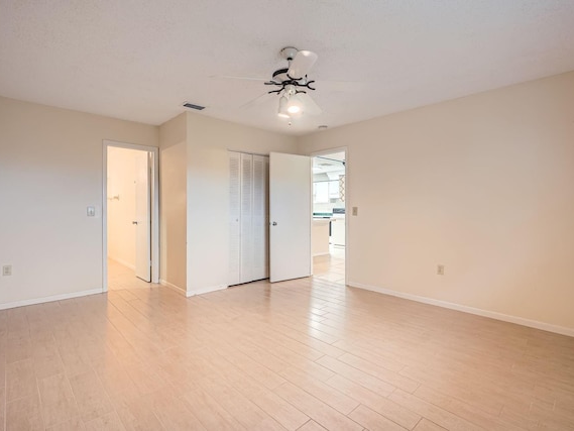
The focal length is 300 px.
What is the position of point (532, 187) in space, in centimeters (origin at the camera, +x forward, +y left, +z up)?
(287, -237, 27)

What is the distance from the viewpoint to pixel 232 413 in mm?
1748

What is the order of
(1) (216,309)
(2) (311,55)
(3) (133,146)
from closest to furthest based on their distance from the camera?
1. (2) (311,55)
2. (1) (216,309)
3. (3) (133,146)

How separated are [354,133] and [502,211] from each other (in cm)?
215

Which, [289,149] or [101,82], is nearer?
[101,82]

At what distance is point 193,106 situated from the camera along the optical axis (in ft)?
12.3

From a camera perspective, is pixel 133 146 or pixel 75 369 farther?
pixel 133 146

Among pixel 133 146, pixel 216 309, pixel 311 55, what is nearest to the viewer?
pixel 311 55

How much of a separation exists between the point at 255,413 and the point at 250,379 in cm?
35

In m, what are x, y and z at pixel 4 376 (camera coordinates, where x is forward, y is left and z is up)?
(2.14, 1.93, -1.10)

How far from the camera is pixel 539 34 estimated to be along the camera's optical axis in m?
2.09

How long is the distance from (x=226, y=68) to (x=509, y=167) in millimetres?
2908

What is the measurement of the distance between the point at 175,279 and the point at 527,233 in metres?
4.22

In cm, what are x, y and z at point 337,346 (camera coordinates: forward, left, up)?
(254, -43, -110)

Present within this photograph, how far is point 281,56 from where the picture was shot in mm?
2417

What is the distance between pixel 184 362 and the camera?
2.31 m

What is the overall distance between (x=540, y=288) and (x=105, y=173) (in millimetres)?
5248

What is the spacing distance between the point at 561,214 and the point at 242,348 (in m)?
3.10

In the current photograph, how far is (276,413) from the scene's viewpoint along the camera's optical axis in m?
1.74

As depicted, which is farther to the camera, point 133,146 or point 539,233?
point 133,146

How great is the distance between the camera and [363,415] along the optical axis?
171 cm

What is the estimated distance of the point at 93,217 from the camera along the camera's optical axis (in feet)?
13.6

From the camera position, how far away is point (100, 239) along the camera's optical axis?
421 cm
